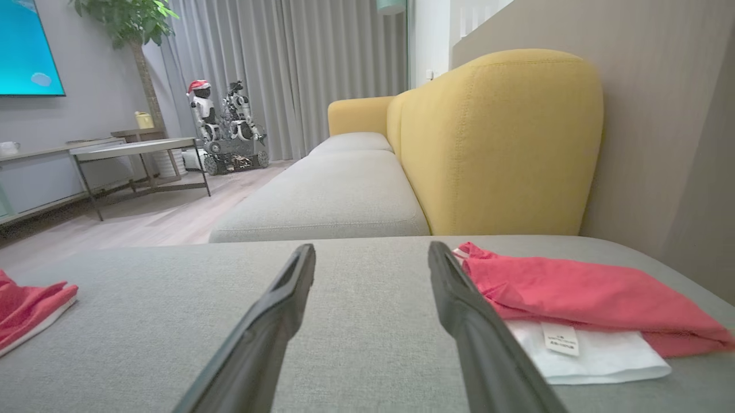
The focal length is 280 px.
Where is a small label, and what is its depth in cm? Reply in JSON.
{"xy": [560, 338], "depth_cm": 23.4}
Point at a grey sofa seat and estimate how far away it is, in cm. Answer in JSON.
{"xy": [333, 195], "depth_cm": 76.9}
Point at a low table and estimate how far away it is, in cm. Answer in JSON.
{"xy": [137, 147], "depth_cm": 187.9}
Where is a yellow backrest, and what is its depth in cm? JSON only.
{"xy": [506, 143], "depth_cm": 53.5}
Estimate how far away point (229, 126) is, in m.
3.32
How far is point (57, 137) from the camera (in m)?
2.10
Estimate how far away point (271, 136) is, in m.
3.77
